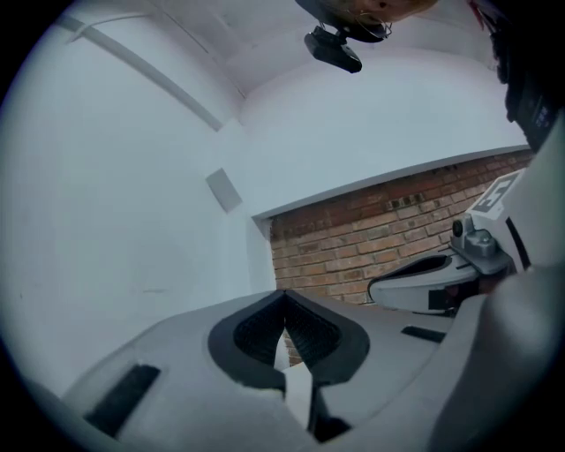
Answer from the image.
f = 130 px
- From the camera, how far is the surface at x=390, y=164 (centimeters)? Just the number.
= 48.0
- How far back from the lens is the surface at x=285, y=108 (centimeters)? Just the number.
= 85.1
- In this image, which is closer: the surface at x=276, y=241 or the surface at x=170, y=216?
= surface at x=170, y=216
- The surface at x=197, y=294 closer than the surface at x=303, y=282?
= yes
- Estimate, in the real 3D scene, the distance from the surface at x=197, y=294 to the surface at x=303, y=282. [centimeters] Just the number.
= 52.8
